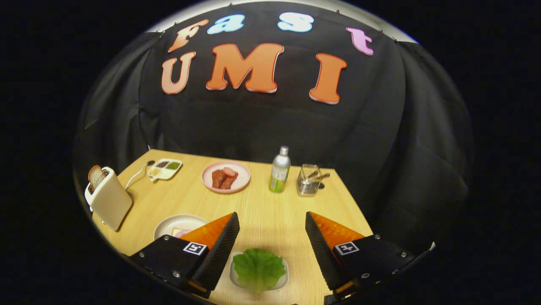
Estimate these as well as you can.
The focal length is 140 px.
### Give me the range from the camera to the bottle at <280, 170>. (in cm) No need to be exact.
The bottle at <280, 170> sits 45 centimetres from the camera.

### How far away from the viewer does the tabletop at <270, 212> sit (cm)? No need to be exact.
Measured from the camera, the tabletop at <270, 212> is 40 centimetres away.

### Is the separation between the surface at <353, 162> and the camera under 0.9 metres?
yes

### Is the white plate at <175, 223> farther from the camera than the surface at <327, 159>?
no

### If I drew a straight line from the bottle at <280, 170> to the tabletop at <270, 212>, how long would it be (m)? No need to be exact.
A string stretched from the bottle at <280, 170> to the tabletop at <270, 212> would measure 0.16 metres.

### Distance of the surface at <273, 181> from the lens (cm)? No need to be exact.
Along the camera's viewing axis, the surface at <273, 181> is 47 centimetres out.

